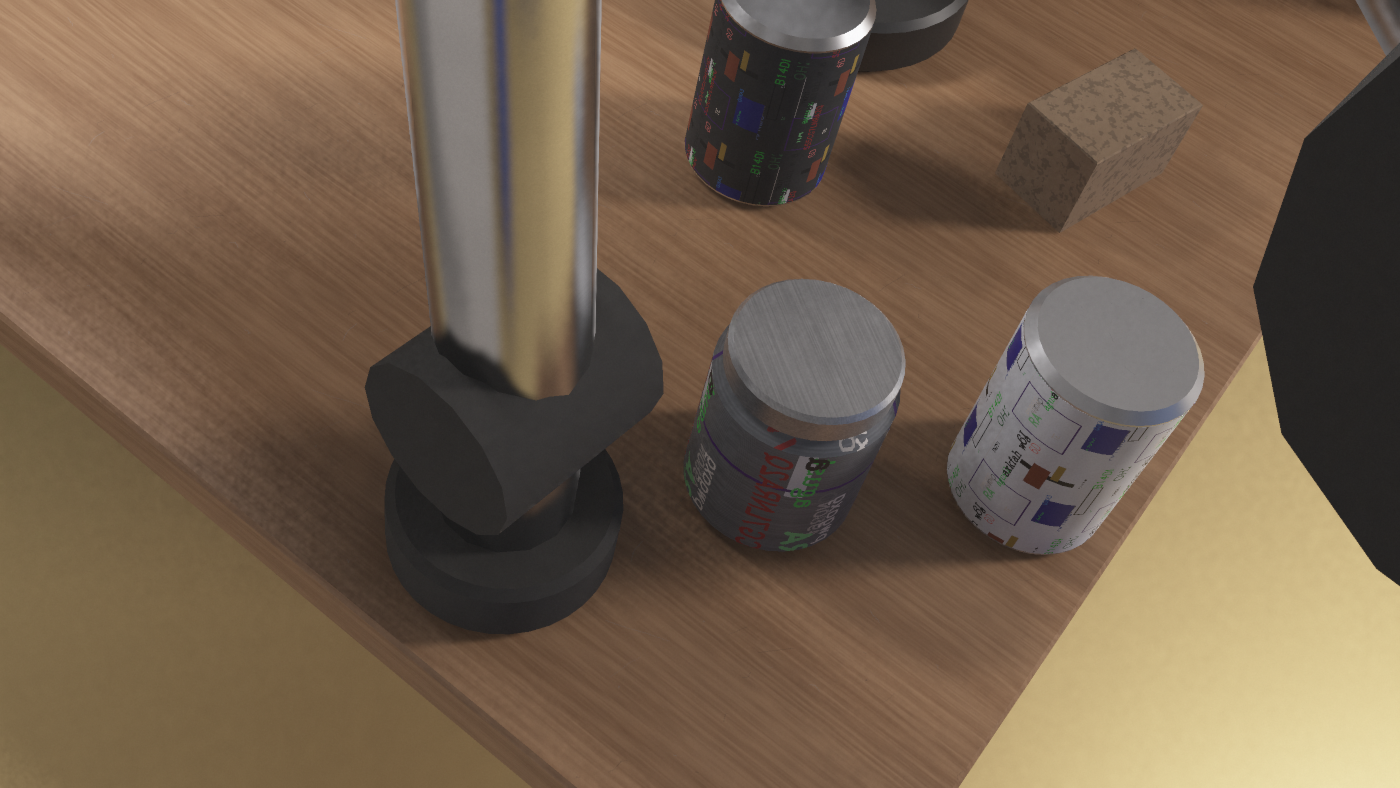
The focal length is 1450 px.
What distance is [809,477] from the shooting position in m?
0.56

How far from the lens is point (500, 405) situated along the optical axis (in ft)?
1.55

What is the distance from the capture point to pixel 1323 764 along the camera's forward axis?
1614 millimetres

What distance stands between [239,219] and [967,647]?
0.38m

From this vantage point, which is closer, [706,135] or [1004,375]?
[1004,375]

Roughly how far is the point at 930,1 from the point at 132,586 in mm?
1092

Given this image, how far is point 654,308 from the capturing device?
683 millimetres

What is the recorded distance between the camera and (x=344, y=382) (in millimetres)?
631

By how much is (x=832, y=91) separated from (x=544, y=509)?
25.6cm

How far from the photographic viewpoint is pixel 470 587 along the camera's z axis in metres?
0.55

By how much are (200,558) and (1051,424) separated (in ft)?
3.90

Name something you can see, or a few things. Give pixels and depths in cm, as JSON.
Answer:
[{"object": "can", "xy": [774, 94], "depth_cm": 66.6}, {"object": "jar", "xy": [793, 413], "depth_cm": 53.8}]

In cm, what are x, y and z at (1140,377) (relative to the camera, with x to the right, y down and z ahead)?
(17.1, -0.6, 56.1)

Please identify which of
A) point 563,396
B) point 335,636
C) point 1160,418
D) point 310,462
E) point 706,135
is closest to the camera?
point 563,396

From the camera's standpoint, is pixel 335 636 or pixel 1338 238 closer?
pixel 1338 238

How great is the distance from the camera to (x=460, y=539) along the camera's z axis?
1.827 feet

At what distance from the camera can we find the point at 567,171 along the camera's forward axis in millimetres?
413

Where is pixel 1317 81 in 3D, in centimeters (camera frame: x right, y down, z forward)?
(36.9, -18.7, 86.5)
